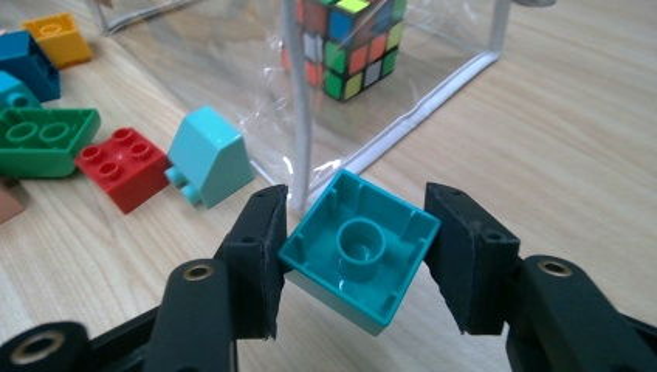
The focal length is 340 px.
need width of the red block located at (x=123, y=166)
around 3.5 cm
Now find how far the green block located at (x=42, y=140) is from the orange block located at (x=59, y=37).
around 10.7 cm
The teal block located at (x=358, y=248) to the dark-blue block located at (x=27, y=65), how far?
around 23.4 cm
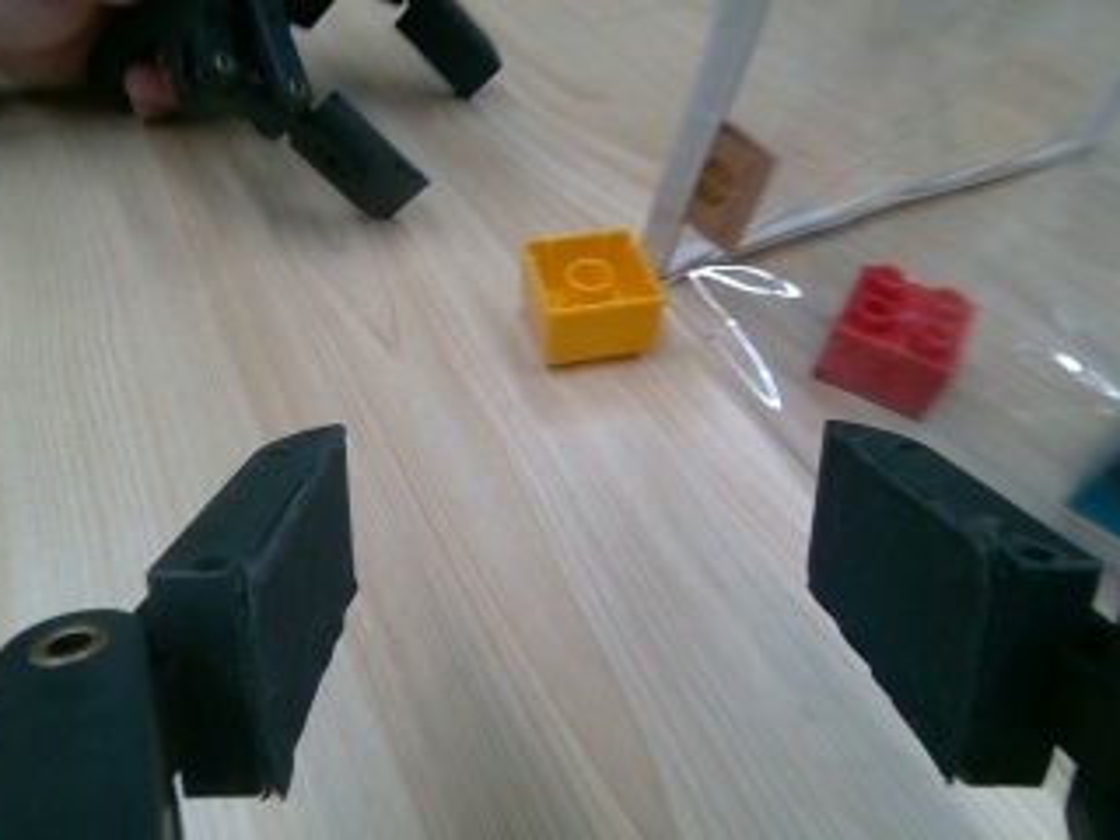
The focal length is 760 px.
need width of the yellow block located at (x=589, y=295)
around 3.6 cm
Now find how far the yellow block located at (x=589, y=295) is from the red block located at (x=894, y=337).
around 8.0 cm
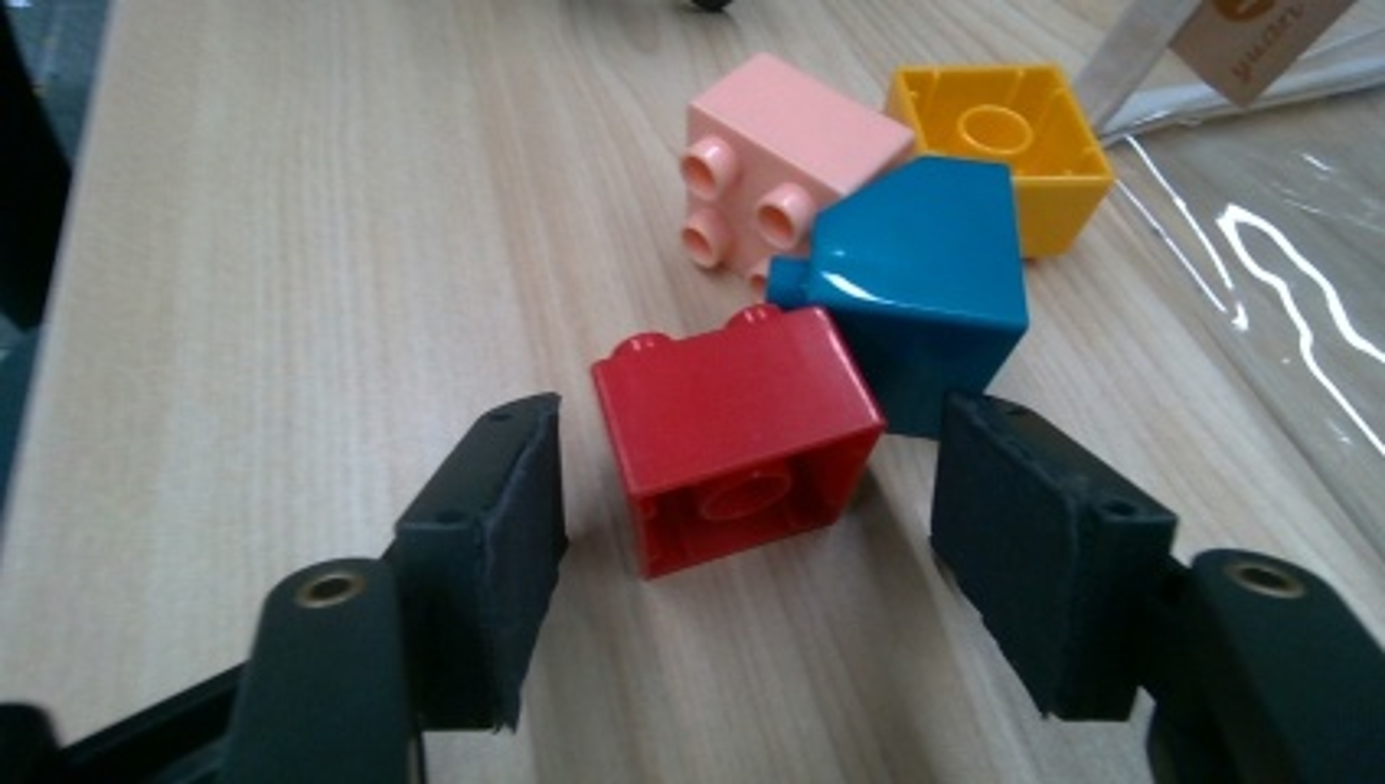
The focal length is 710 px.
need width of the red brick located at (x=743, y=432)
around 3.2 cm
Now find how far the yellow brick located at (x=997, y=138) is from the red brick located at (x=743, y=432).
around 8.5 cm
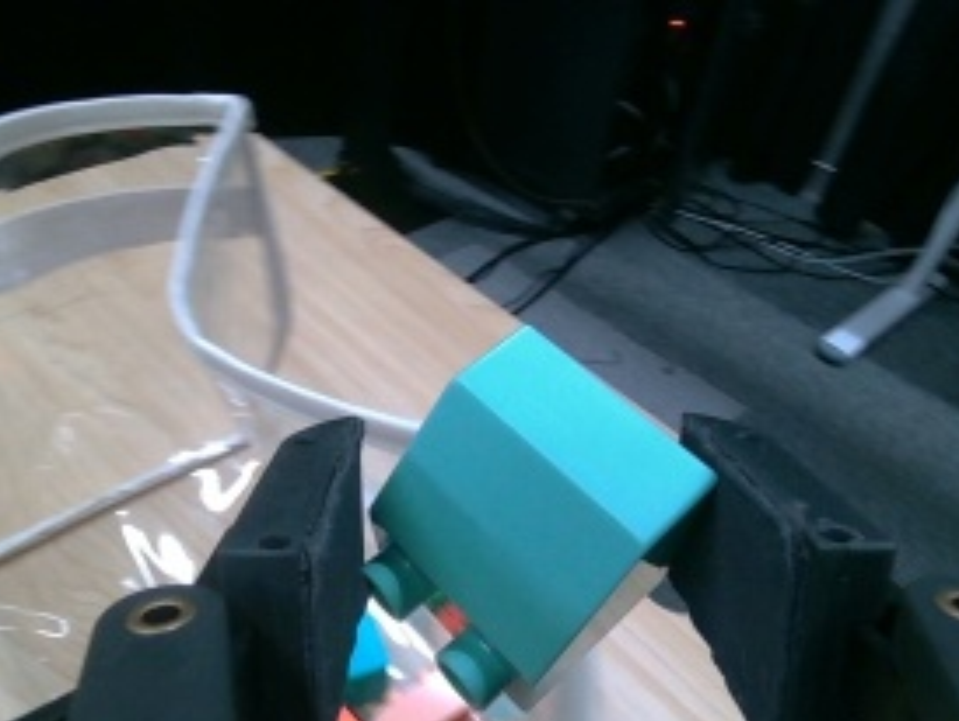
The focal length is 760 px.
need width of the teal block
around 2.9 cm
